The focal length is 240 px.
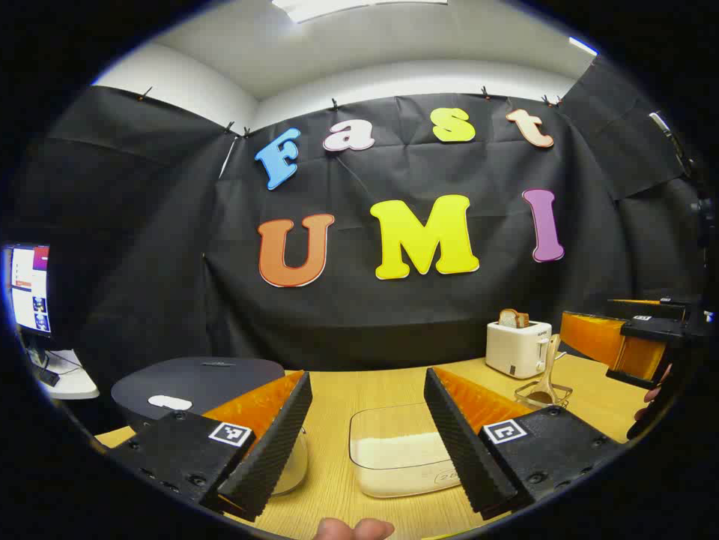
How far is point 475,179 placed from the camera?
68.9cm

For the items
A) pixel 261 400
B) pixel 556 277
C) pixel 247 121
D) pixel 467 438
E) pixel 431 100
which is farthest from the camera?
pixel 247 121

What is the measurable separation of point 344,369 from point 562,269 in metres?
0.855

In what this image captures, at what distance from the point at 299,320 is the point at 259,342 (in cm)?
20.7

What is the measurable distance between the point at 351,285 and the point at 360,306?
8.2 cm

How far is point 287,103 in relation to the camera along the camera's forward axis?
147.2 cm

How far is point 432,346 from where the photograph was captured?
0.709 m

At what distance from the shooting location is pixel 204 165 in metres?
0.879

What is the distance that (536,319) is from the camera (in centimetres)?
62.2

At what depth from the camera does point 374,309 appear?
73.9 cm

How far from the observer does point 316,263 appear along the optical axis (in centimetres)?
81.0

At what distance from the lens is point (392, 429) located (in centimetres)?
35.5

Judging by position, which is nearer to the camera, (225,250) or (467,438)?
(467,438)

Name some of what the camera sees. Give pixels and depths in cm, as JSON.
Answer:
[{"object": "wooden table", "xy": [358, 379], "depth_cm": 65.5}]

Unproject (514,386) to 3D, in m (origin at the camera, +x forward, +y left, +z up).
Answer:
(0.428, -0.381, -0.329)

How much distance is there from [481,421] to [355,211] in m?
0.801

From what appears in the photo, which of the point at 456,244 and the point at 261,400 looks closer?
the point at 261,400

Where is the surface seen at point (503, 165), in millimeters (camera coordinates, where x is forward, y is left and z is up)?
(655, -505, 428)
